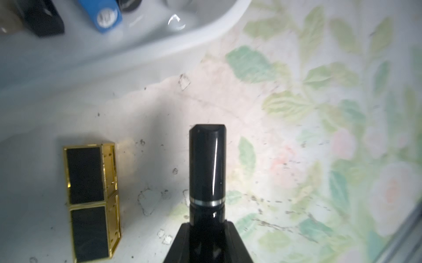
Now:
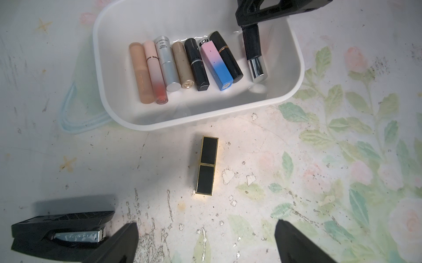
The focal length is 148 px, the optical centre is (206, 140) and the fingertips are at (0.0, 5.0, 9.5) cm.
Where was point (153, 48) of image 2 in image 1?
out of view
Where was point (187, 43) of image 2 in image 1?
out of view
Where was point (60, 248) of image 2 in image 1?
out of view
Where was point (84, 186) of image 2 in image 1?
out of view
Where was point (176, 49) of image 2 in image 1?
out of view
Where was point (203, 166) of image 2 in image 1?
[79, 211]
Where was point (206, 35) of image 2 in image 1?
out of view
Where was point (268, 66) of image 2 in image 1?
out of view
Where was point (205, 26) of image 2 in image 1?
out of view
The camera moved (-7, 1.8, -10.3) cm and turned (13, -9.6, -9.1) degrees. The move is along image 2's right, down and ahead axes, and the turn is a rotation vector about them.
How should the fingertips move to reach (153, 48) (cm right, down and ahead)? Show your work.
Same point in image 1: out of view, so can't triangulate
Depth by eye: about 22.5 cm
Right of the camera: about -8.0 cm
Down from the camera: about -13.3 cm
Offset = (right, down, depth) - fingertips = (-8.0, -13.3, 22.5) - (0.0, 5.0, 9.5) = (-8.0, -18.3, 13.0) cm
Would closing now pinch that exact spot? no
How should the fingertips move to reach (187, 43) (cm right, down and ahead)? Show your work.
Same point in image 1: out of view, so can't triangulate
Depth by eye: about 23.0 cm
Right of the camera: about -3.0 cm
Down from the camera: about -14.2 cm
Offset = (right, down, depth) - fingertips = (-3.0, -14.2, 23.0) - (0.0, 5.0, 9.5) = (-3.0, -19.2, 13.5) cm
Would closing now pinch that exact spot? no
